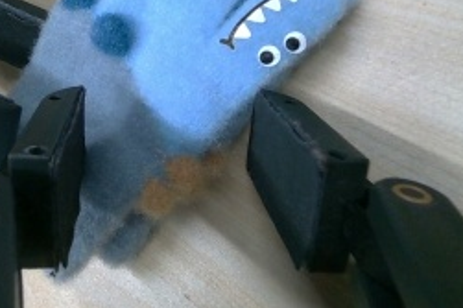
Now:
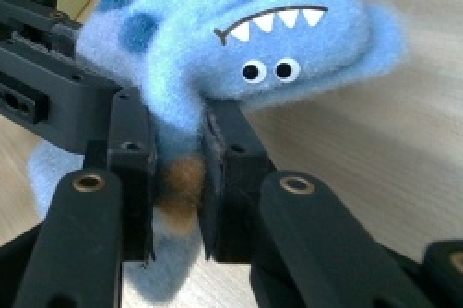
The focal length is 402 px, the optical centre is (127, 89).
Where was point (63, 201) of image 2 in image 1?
on the gripper
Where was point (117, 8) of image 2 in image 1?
moved
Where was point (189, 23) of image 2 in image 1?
moved
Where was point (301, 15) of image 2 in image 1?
moved
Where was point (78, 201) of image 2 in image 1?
on the gripper
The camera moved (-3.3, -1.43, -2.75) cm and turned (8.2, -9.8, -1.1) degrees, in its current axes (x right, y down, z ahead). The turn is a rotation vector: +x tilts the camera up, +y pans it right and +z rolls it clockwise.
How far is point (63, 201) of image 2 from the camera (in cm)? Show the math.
Match in image 1: it moves with the camera, so can't triangulate
Depth ≈ 6.3 cm
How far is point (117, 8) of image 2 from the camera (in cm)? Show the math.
Match in image 1: it moved, so can't triangulate
Depth ≈ 11.5 cm
